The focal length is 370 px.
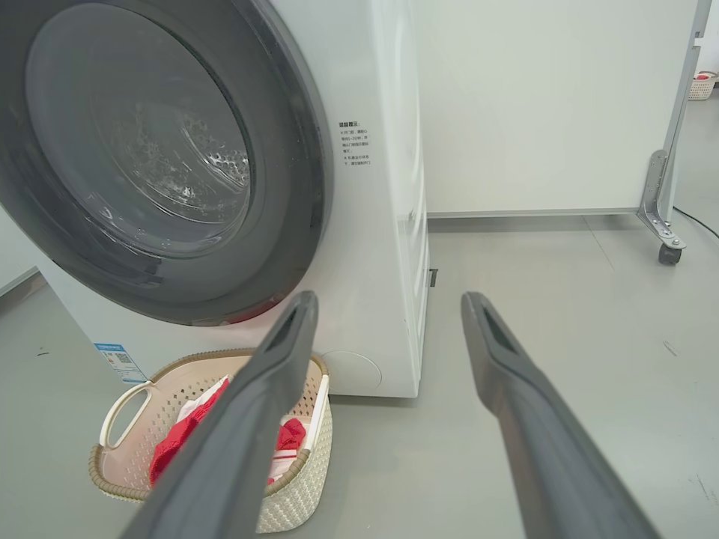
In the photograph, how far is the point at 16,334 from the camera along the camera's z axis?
38.53 inches

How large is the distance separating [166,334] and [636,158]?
3.582 ft

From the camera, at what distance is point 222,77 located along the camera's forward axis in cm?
34.7

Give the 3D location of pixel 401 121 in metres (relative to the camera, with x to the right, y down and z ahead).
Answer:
(0.047, -0.170, 0.419)

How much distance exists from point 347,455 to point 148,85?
55.7 centimetres

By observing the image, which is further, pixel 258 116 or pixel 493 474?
pixel 493 474

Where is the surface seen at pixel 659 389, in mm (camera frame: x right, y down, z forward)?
(489, 196, 572)

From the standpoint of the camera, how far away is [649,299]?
0.750 m

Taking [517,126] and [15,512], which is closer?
[15,512]

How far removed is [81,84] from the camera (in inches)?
17.26

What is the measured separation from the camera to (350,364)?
569 millimetres

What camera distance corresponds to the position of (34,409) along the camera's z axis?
2.424 ft

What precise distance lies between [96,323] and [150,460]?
0.839 feet

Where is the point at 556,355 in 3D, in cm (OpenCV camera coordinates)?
(36.2, 15.9, 66.4)

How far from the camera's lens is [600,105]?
81.4 centimetres

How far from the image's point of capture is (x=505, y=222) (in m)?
1.110

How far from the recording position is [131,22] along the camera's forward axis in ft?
1.198

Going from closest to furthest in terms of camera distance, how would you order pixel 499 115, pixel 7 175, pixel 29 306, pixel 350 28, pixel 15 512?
1. pixel 350 28
2. pixel 7 175
3. pixel 15 512
4. pixel 499 115
5. pixel 29 306

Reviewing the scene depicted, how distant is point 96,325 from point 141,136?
0.347m

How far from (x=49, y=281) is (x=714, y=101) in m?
3.124

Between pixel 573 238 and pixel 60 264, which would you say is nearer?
pixel 60 264

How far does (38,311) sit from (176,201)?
87.8 cm

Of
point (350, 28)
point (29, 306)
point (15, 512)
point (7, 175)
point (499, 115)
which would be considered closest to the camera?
point (350, 28)
